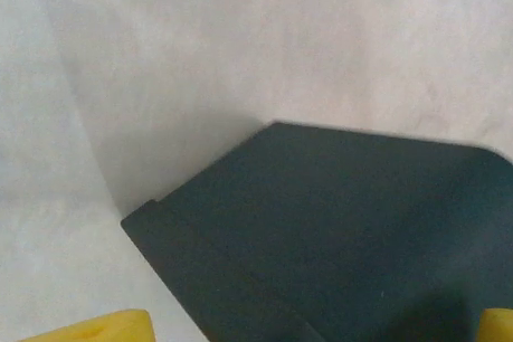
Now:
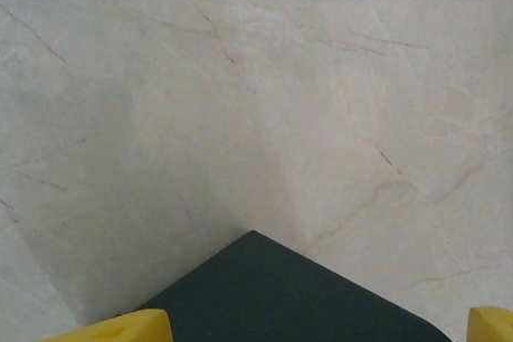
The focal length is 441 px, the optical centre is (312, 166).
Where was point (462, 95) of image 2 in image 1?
[496, 58]
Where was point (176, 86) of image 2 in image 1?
out of view
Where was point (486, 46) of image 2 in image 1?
out of view
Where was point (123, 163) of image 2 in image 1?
[235, 27]
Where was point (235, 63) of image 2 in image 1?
out of view
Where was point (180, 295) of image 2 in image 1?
[278, 142]
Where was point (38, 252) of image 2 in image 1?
[151, 85]
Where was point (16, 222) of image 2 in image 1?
[139, 52]
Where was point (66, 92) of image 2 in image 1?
out of view
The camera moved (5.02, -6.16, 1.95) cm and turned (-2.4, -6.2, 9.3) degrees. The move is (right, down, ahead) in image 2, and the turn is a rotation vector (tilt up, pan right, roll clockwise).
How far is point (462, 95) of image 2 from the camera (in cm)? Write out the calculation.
In image 1: (496, 58)
Lens distortion: small
Without the rotation = (496, 58) rotated by (2.4, 6.2, -9.3) degrees = (534, -2)
Parallax in y = -2 - 95 = -97 px
Pixels from centre = -2 - 166 = -168 px
Depth = (focal length * move down - pixels from centre * move ahead) / parallax = (441 * (-6.16) - (-168) * 1.95) / (-97) = (-2716.56 - (-327.6)) / (-97) = -2388.96 / (-97) = 24.6 cm
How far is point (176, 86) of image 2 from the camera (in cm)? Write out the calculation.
In image 1: out of view, so can't triangulate
Estimated depth ≈ 17.3 cm
